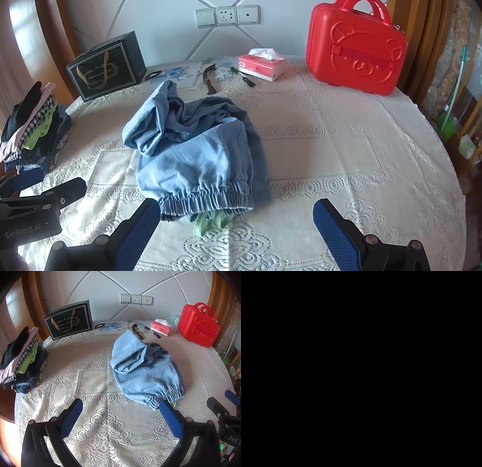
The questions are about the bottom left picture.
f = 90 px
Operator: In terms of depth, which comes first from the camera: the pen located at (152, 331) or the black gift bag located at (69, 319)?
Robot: The black gift bag.
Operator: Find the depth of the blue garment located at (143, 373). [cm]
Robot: 25.1 centimetres.
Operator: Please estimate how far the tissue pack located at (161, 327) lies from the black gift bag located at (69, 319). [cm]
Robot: 50.2 centimetres.
